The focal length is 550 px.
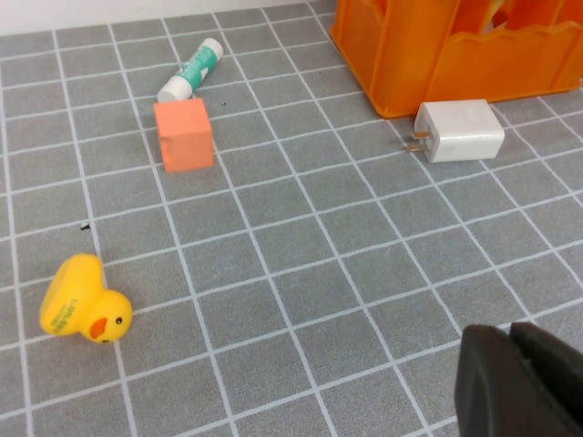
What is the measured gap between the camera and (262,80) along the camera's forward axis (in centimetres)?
48.5

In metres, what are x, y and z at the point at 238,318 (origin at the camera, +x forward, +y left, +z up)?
(0.334, 0.031, -0.056)

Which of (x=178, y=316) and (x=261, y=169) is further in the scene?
(x=261, y=169)

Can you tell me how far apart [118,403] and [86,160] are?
19.0 cm

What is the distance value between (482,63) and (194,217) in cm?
26.2

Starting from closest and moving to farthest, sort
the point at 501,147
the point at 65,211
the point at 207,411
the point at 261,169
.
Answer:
1. the point at 207,411
2. the point at 65,211
3. the point at 261,169
4. the point at 501,147

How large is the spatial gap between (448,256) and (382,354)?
93 millimetres

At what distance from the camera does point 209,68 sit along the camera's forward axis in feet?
1.554

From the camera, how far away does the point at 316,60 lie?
1.674 ft

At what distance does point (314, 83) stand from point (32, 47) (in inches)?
9.81

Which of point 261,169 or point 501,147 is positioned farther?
point 501,147

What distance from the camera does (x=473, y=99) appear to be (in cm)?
47.7

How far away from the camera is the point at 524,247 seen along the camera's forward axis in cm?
38.7

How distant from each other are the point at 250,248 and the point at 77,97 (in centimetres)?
20.6

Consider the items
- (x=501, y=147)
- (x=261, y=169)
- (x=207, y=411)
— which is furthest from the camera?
(x=501, y=147)

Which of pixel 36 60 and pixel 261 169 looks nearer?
pixel 261 169

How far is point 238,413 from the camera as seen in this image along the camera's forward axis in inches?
11.71

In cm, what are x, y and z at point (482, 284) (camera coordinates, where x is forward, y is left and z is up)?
(36.4, -12.7, -3.8)

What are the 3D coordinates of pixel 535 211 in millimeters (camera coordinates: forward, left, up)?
(410, -181, 11)

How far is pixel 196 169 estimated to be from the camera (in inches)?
16.14

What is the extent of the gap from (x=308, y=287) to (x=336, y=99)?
7.71 inches

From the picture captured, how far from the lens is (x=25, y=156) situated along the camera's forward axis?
15.92 inches

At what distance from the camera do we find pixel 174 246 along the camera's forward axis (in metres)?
0.364
